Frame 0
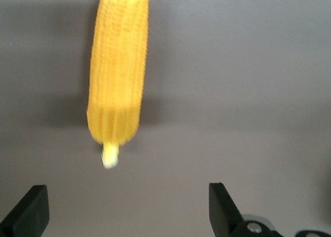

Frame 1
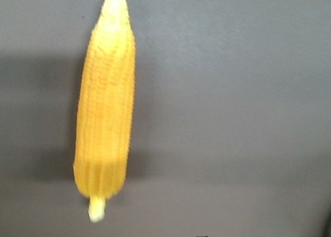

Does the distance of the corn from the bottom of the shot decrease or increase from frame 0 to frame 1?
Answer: Decrease.
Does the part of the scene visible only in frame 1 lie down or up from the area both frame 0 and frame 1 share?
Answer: Up.
